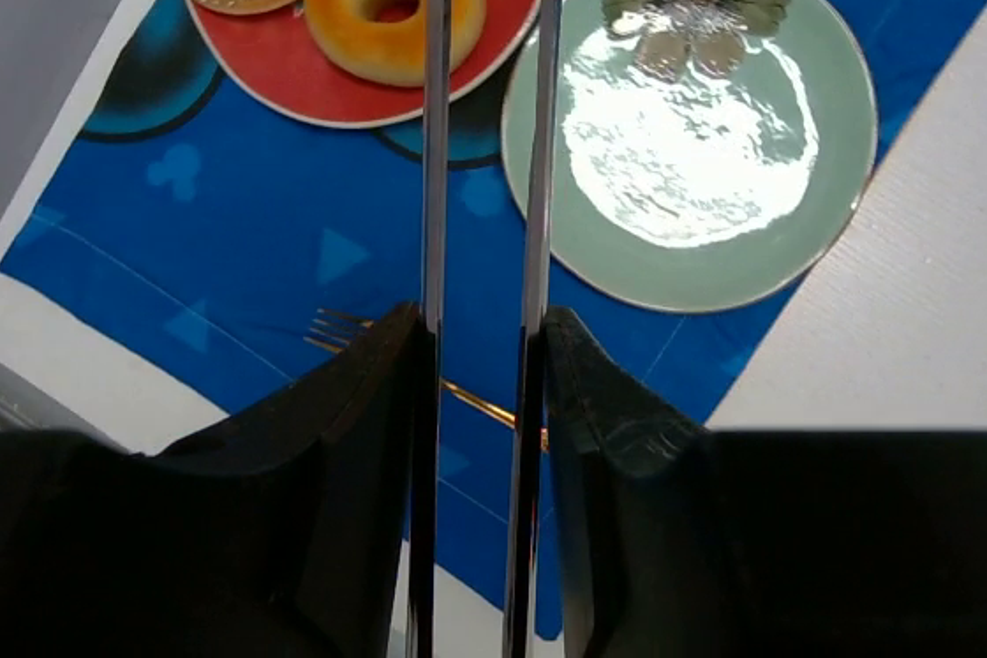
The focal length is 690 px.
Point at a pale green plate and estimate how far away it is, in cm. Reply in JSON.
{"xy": [719, 119], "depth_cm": 38.4}
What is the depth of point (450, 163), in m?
0.401
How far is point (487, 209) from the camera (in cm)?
40.1
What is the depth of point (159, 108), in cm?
41.4
